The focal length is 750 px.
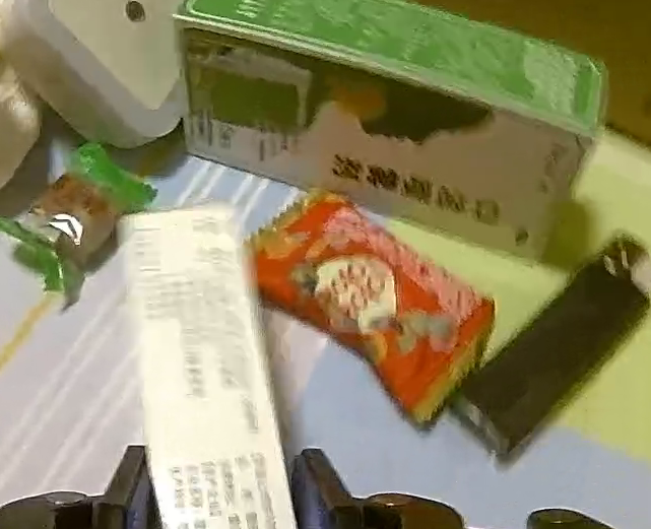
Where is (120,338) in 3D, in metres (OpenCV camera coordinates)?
(-0.055, 0.020, 0.201)

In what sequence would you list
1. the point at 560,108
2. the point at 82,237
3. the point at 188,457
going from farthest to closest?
the point at 82,237 → the point at 560,108 → the point at 188,457

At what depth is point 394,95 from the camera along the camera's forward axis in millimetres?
192

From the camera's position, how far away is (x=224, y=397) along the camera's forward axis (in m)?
0.129

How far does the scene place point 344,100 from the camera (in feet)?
0.649

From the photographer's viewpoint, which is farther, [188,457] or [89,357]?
[89,357]

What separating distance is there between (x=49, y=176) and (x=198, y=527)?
0.149 m

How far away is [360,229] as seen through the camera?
21.2cm

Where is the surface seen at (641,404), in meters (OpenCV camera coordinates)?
(0.090, 0.039, 0.200)

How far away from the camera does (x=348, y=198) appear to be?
0.228m

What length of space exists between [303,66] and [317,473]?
0.113 m

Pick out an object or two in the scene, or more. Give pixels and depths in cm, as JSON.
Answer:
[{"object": "long white printed box", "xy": [216, 395], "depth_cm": 13.0}, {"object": "red snack packet", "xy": [374, 314], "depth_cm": 19.2}, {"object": "black lighter", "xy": [562, 354], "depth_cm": 20.0}]

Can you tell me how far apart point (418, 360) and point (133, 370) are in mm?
75

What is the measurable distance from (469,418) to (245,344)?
0.265ft

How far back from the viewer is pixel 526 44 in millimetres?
194

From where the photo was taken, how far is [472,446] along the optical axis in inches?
7.51

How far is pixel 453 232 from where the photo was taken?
22.4 cm

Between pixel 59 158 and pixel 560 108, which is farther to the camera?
pixel 59 158
